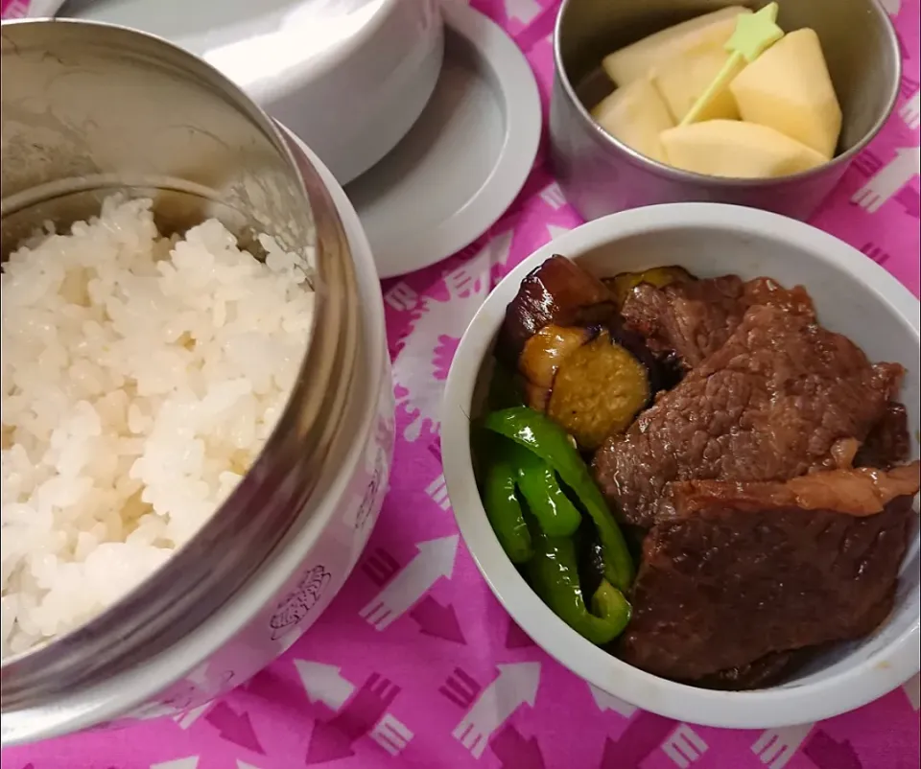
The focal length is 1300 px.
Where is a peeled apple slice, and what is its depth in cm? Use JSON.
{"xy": [737, 151], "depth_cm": 28.7}
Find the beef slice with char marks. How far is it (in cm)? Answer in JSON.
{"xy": [748, 414], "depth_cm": 26.7}
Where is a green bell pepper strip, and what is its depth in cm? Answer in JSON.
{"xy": [573, 477], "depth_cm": 25.9}
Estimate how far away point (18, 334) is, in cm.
23.1
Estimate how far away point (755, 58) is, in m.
0.297
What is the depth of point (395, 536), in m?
0.281
